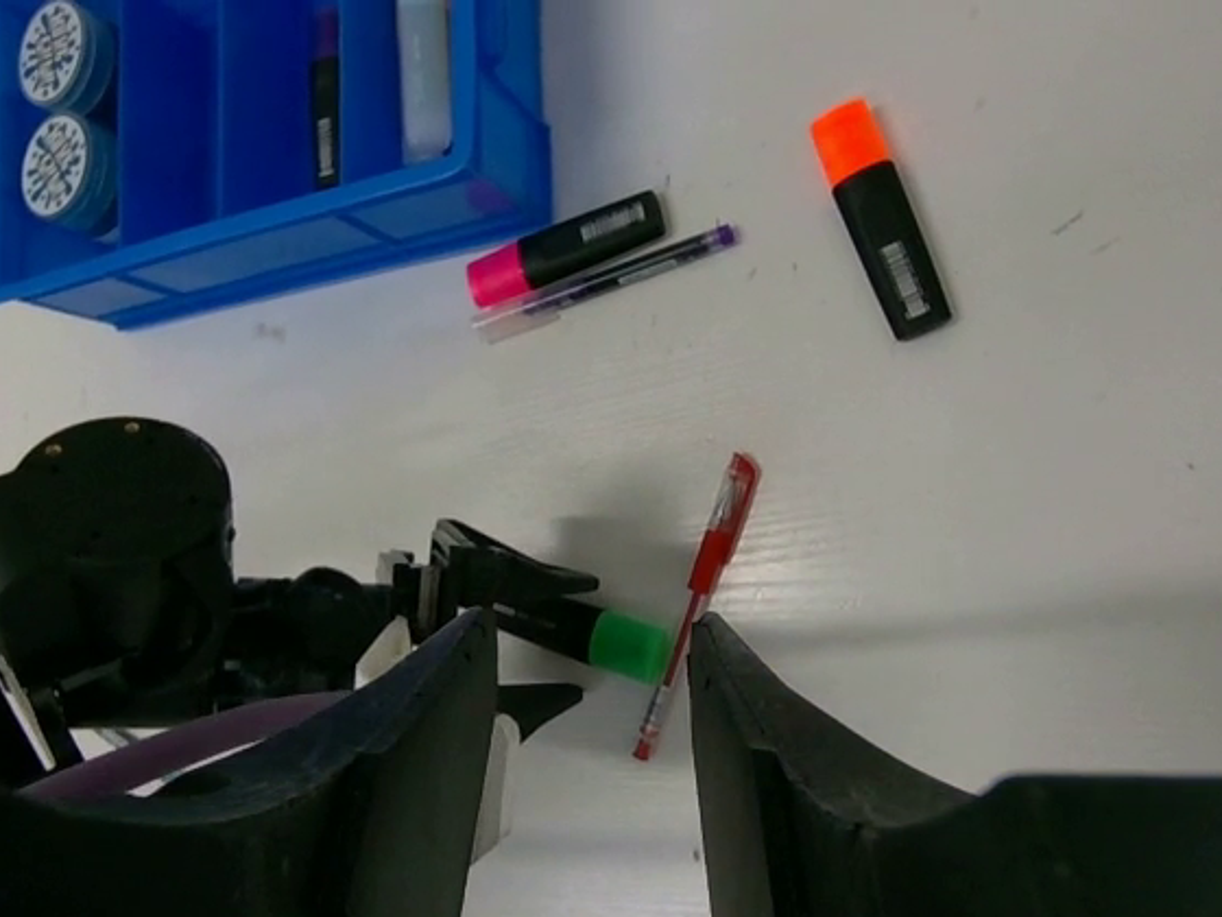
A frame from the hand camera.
Give me a length estimate for the orange highlighter at (880, 188). Answer in a sentence.
Answer:
Taking its longest dimension, the orange highlighter at (880, 188) measures about 10.6 centimetres.
I'm curious how wide the orange highlighter at (880, 188) is. Answer in a sentence.
Answer:
Width-wise, the orange highlighter at (880, 188) comes in at 2.6 centimetres.
If you measured straight from the purple pen at (605, 284) to the pink highlighter at (561, 245) with a ruler, what would you get? Answer in a sentence.
Answer:
Measured in 3D, the distance from the purple pen to the pink highlighter at (561, 245) is 2.9 centimetres.
If you measured from the camera, would the purple pen or the orange highlighter at (880, 188) be closer? Answer in a sentence.
Answer:
Between the purple pen and the orange highlighter at (880, 188), the one more in the foreground is the orange highlighter.
From where this photo was taken, how far away is the pink highlighter at (561, 245)? Answer in a sentence.
Answer:
The estimated depth of the pink highlighter at (561, 245) from the camera is 41.9 centimetres.
